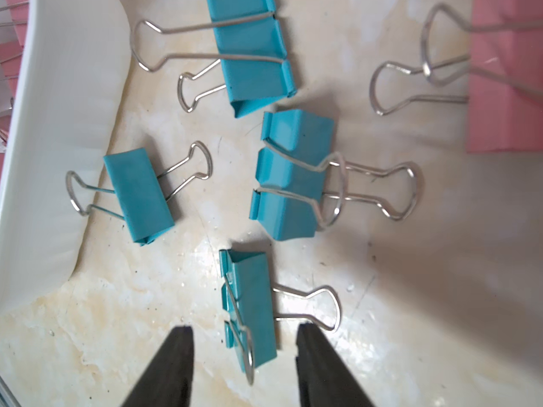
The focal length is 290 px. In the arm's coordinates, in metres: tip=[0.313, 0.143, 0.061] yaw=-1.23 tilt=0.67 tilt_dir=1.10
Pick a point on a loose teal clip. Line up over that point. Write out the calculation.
Loose teal clip: at (250, 305)
Spot straight below the gripper: (295, 295)
Offset right in the image: about -0.017 m
Offset up in the image: about -0.003 m
Image right, in the arm's axes = (cos(yaw), sin(yaw)) = (cos(-1.23), sin(-1.23)) = (0.334, -0.942)
Image up, in the arm's axes = (-sin(yaw), cos(yaw)) = (0.942, 0.334)
Move = offset right * image right + offset up * image up = -0.017 * (0.334, -0.942) + (-0.003) * (0.942, 0.334) = (-0.009, 0.015) m
Goal = tip + move = (0.313, 0.143) + (-0.009, 0.015) = (0.304, 0.158) m
Length of the move = sqrt((-0.009)^2 + 0.015^2) = 0.017 m
Lined up before the move (within 0.02 m)? 0.017 < 0.02, so yes
